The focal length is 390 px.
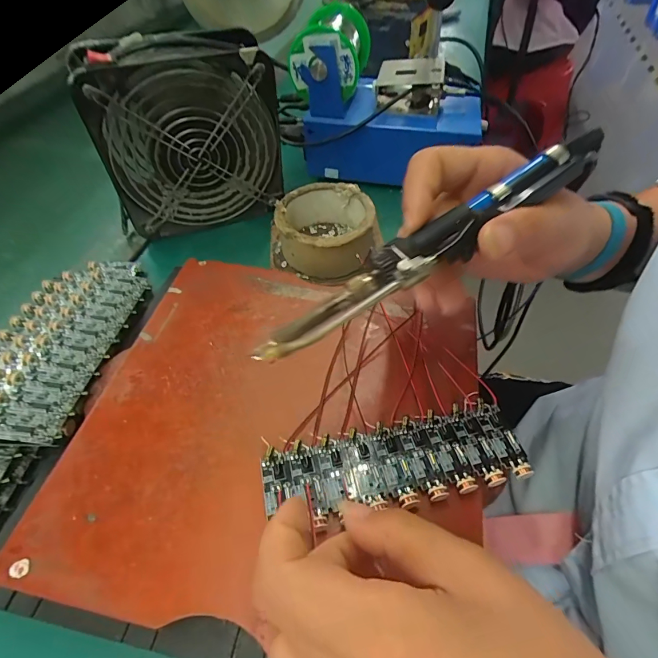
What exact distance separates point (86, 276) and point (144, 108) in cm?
14.5

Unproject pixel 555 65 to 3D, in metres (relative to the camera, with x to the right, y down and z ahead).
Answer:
(0.722, -0.838, 1.235)

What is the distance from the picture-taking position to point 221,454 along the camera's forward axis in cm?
21.8

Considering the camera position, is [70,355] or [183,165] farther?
[183,165]

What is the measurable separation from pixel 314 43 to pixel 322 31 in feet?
0.037

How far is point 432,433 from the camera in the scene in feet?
0.729

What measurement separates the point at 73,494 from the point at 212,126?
0.928 feet

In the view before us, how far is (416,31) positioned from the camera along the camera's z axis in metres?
0.553

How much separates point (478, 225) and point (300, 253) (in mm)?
180

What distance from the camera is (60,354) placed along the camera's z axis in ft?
0.856

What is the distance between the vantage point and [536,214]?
0.182m

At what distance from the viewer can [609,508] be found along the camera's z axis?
0.194 m

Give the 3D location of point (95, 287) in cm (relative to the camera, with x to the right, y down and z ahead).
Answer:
(-18.7, -3.3, 31.2)

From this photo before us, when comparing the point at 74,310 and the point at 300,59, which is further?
the point at 300,59

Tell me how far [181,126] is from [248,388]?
219 mm

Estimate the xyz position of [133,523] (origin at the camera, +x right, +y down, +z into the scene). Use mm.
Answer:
(-99, 98, 196)

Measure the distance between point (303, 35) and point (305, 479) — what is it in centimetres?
37.7

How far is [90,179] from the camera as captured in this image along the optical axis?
46.7cm

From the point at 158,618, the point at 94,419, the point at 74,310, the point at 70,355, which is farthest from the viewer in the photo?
the point at 74,310

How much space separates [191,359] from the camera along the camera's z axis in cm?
25.7

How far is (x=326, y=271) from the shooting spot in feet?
1.124

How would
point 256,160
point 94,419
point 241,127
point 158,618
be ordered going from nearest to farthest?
1. point 158,618
2. point 94,419
3. point 241,127
4. point 256,160
